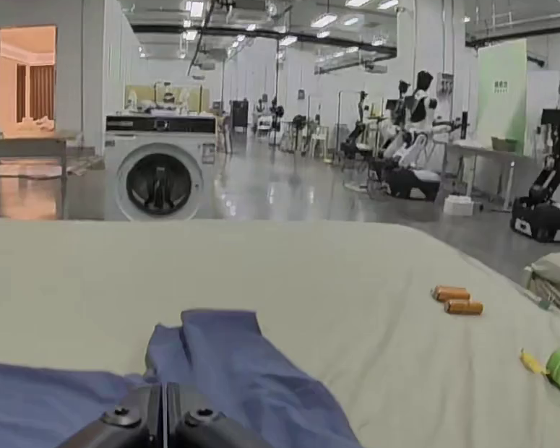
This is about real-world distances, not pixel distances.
point-to-point distance point (x=261, y=54)–point (x=484, y=390) ... 8.34 m
point-to-point distance point (x=227, y=20)–point (x=317, y=24) ... 1.93 m
point-to-point distance point (x=251, y=89)–point (x=428, y=94) ... 4.11 m
